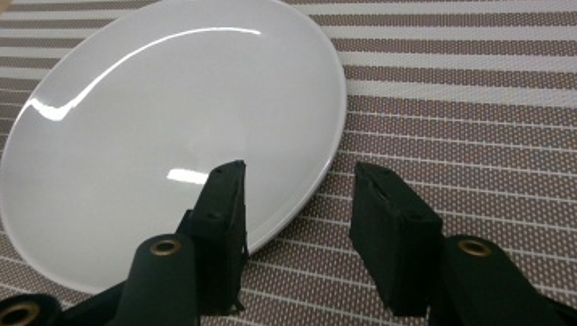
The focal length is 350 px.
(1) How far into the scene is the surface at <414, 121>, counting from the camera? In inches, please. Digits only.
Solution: 7.3
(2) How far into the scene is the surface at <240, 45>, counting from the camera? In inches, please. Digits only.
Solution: 9.1
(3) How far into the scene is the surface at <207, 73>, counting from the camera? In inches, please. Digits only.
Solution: 8.8
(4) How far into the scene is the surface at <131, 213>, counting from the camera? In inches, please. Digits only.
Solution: 7.1
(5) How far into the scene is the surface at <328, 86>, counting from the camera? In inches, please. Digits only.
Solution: 7.3
